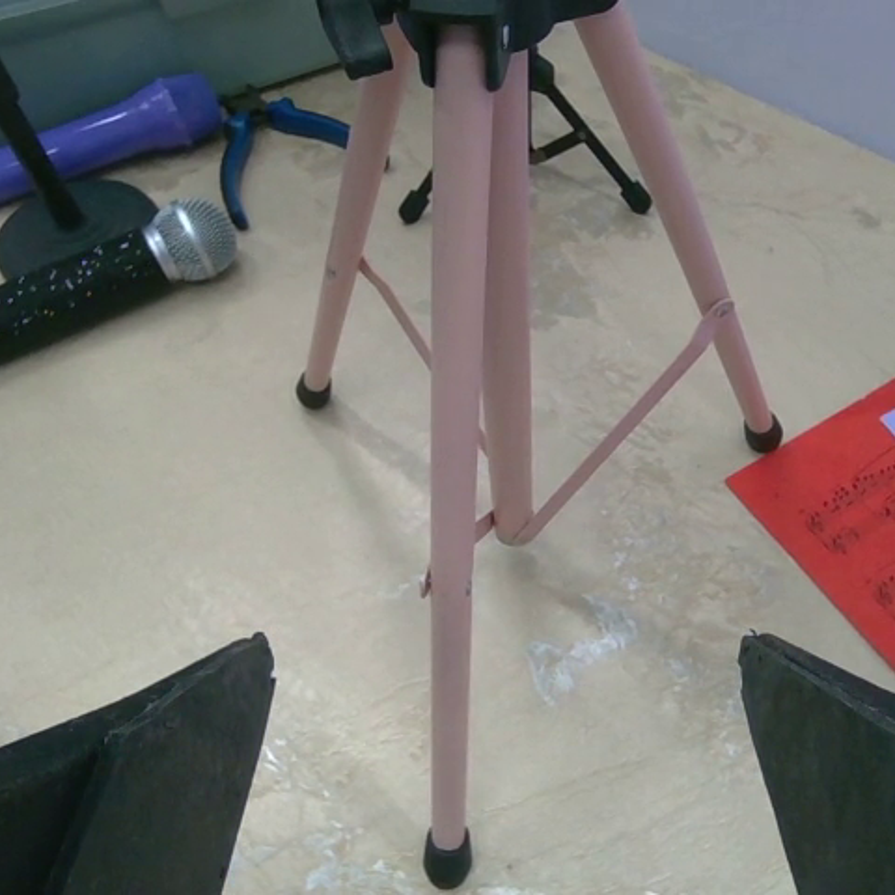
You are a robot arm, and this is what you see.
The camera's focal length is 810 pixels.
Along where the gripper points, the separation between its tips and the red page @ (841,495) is 0.22 m.
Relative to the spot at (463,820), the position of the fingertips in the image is higher.
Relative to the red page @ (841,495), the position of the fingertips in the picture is lower.
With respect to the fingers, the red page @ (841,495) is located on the right.
